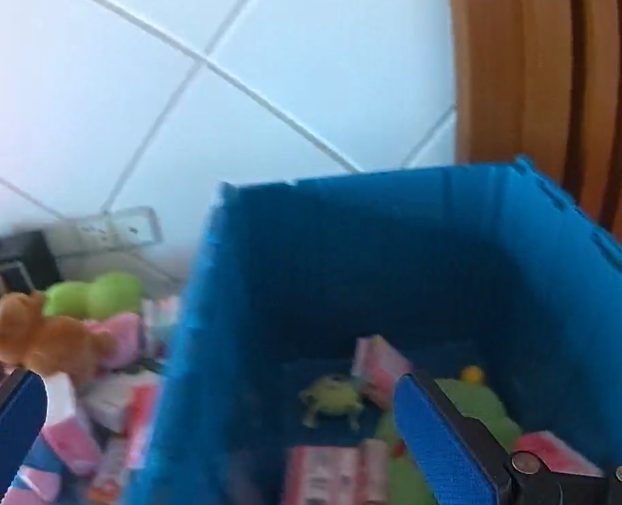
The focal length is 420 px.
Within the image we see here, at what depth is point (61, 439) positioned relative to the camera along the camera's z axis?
0.40 meters

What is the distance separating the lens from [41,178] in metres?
0.69

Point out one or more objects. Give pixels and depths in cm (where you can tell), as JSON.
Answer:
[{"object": "green one-eyed toy", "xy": [332, 398], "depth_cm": 52.4}, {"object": "blue bin", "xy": [571, 276], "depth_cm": 38.8}, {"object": "green cloth", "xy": [485, 411]}]

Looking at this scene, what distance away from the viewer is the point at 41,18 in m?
0.54

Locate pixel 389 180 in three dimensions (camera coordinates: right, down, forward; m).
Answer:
(0.098, -0.087, 0.509)

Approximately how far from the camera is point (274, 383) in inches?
21.28

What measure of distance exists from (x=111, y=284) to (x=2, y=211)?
0.32m

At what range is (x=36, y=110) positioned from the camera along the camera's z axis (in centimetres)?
62.1

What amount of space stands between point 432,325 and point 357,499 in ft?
0.97

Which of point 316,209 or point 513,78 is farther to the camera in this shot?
point 513,78

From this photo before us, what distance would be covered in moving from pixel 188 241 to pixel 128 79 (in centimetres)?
33.9

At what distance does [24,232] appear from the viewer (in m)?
0.72

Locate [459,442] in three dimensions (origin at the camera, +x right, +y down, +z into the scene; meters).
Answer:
(0.034, 0.040, 0.081)

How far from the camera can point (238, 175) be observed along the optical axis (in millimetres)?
757

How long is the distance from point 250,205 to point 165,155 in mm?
298

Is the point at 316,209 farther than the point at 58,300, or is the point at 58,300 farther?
the point at 58,300

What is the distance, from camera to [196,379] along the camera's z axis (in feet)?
0.84

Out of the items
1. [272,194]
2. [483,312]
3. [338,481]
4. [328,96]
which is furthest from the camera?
[328,96]
